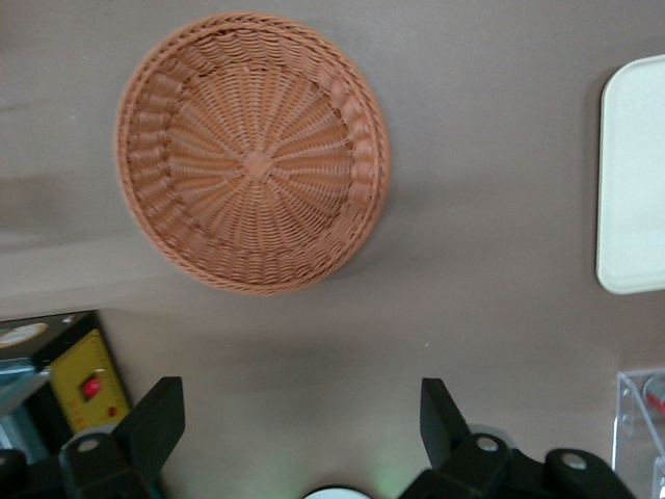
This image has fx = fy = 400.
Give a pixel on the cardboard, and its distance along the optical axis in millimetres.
No cardboard in this image
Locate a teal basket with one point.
Can't see any teal basket
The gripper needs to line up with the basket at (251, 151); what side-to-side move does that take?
82 millimetres to the left
